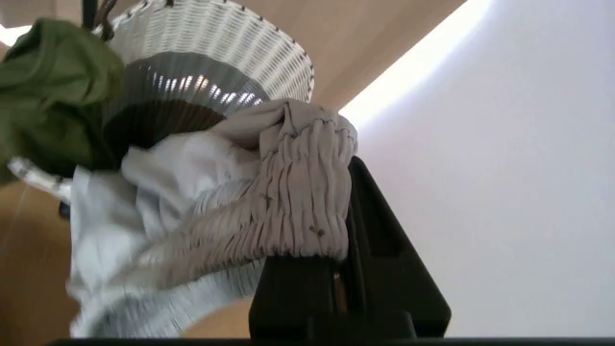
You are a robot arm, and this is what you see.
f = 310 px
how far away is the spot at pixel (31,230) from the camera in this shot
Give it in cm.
~67.5 centimeters
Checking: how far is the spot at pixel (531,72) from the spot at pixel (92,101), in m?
~0.817 meters
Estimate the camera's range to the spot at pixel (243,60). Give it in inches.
~28.8 inches
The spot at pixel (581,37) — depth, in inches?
~24.2 inches
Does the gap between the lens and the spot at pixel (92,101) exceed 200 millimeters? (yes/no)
Yes
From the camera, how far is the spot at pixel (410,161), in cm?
~89.8 centimeters
